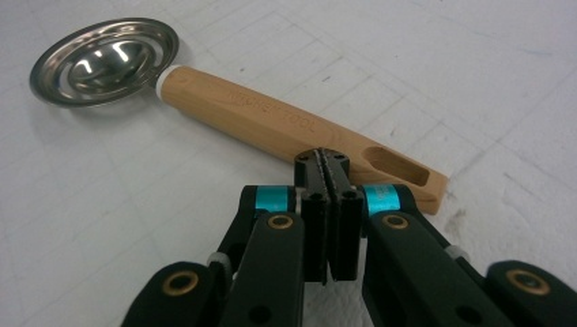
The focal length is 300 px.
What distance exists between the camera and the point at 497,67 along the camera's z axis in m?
0.132

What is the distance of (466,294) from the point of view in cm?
4.7

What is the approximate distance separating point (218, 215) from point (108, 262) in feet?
0.143

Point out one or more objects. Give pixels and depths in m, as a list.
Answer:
- handle (293, 128): 0.101 m

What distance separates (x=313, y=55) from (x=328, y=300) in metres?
0.115

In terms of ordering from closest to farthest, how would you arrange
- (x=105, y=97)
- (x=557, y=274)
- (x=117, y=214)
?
(x=557, y=274) < (x=117, y=214) < (x=105, y=97)

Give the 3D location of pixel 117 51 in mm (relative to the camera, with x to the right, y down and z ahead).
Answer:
(-98, -65, 169)

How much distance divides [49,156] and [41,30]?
11.7 centimetres

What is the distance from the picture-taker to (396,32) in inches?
6.01

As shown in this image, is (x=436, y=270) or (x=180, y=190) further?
(x=180, y=190)

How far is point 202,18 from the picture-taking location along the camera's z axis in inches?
7.15

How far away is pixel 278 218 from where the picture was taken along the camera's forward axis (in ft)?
0.224

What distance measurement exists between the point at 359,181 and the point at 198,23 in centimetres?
14.6

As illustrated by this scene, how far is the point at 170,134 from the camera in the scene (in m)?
0.136

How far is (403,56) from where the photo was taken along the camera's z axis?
14.3 centimetres

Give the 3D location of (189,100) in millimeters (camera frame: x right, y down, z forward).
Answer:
(-43, -27, 128)

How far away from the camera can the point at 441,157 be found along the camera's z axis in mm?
113

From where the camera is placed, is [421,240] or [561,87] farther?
[561,87]
